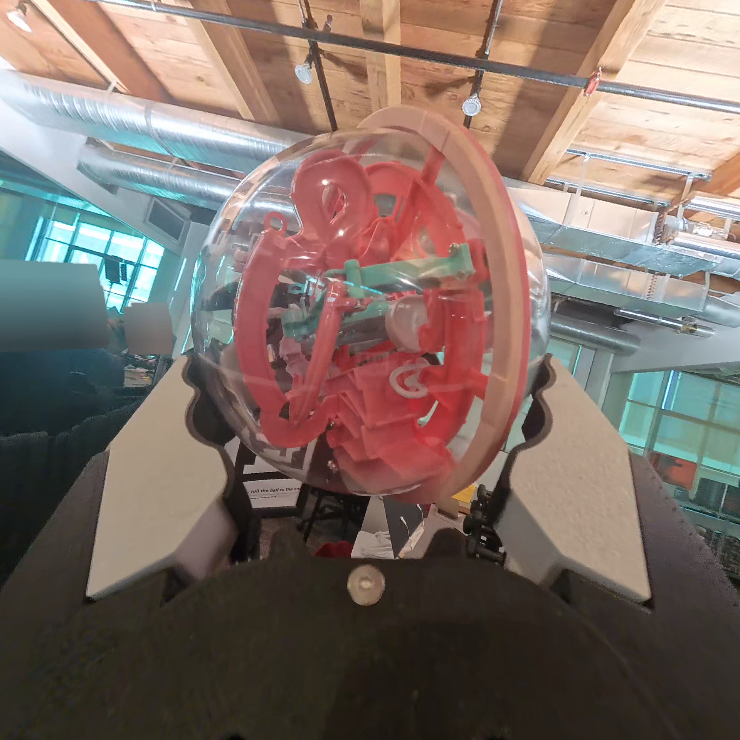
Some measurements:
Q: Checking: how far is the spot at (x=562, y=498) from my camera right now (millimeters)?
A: approximately 67 mm
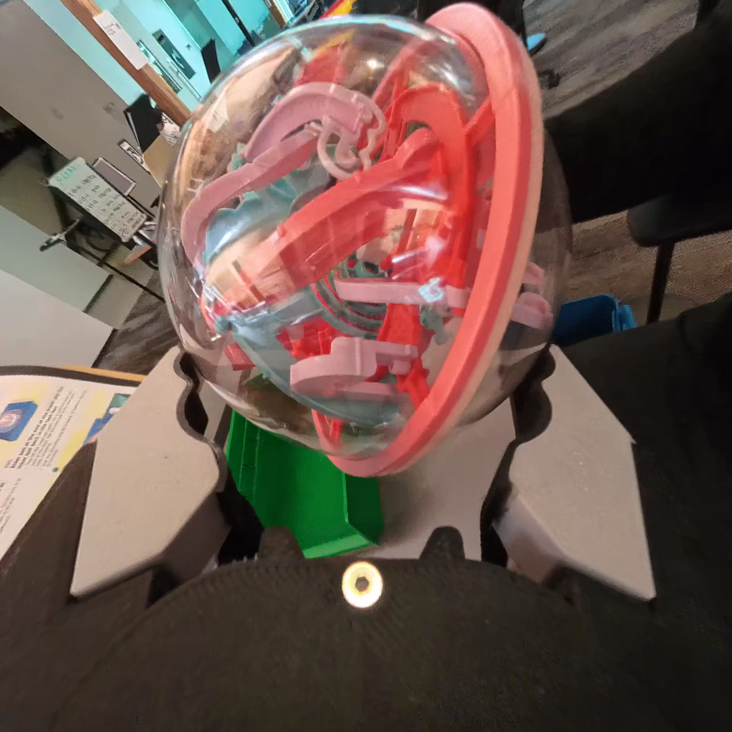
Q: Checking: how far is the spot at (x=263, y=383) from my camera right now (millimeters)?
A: approximately 100 mm
